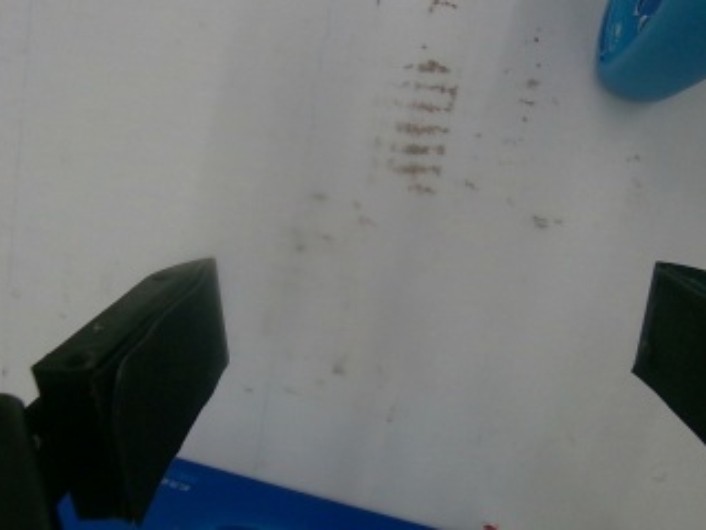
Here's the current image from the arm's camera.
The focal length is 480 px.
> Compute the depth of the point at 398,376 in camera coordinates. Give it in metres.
0.282 metres
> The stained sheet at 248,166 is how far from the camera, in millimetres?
283 millimetres
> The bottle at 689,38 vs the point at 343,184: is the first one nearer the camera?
yes
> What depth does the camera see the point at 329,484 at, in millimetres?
296 millimetres
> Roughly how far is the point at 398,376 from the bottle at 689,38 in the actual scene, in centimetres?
21.1 centimetres
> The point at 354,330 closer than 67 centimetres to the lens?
yes
